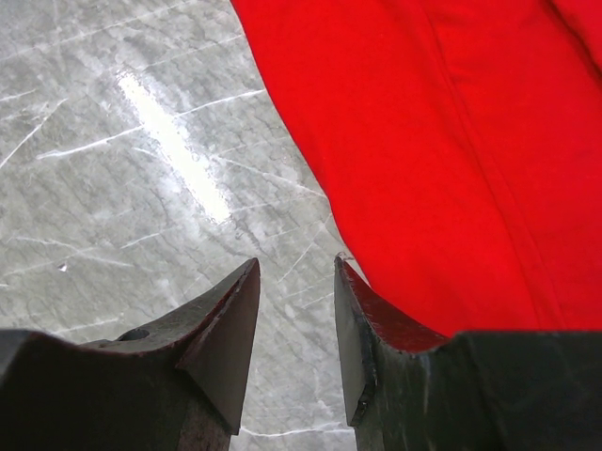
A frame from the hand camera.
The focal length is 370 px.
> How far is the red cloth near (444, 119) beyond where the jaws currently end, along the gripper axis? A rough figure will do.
11 cm
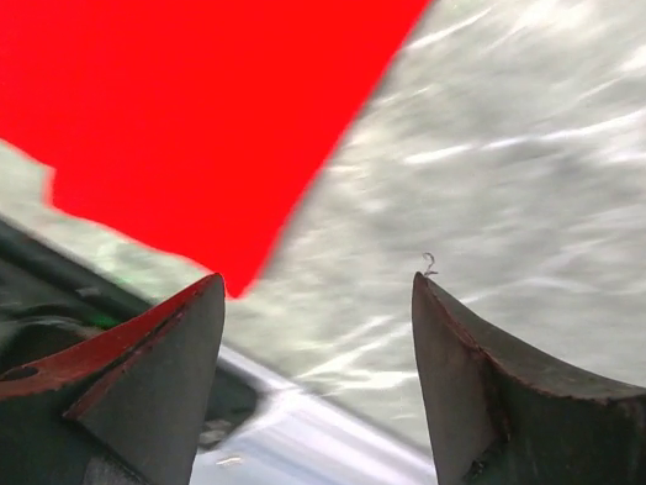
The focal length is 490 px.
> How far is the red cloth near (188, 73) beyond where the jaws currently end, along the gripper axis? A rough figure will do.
7 cm
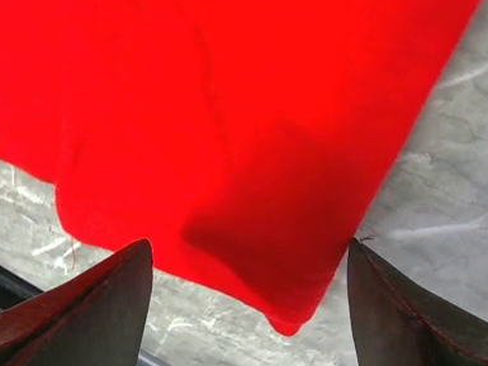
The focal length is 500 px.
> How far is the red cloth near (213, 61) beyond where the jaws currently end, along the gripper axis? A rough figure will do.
3 cm
